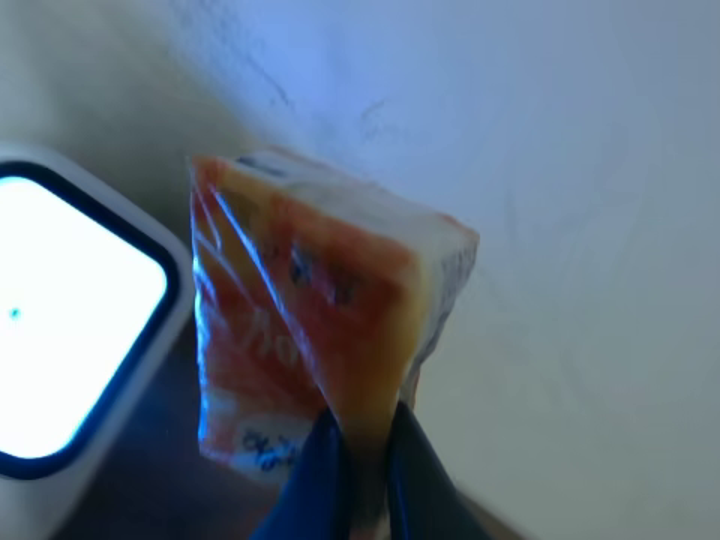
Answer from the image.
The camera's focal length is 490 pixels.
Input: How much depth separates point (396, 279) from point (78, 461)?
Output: 7.9 centimeters
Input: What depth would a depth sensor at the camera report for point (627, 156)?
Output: 16.0 centimeters
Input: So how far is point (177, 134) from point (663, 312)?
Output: 21.5 centimeters
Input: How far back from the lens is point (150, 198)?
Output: 21.6 centimeters
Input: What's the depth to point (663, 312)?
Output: 21.0 centimeters
